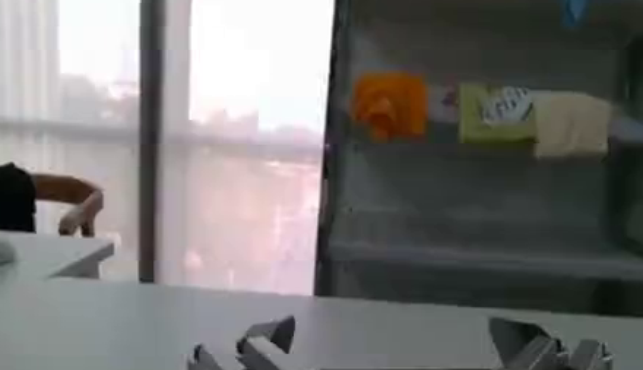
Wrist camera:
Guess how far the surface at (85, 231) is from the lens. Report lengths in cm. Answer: around 154.9 cm
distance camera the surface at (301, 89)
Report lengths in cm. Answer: around 179.3 cm
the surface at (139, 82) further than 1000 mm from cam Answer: yes
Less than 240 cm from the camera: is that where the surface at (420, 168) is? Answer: yes
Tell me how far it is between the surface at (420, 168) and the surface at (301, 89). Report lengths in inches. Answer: around 21.1 in
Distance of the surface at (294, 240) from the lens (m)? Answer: around 1.855 m
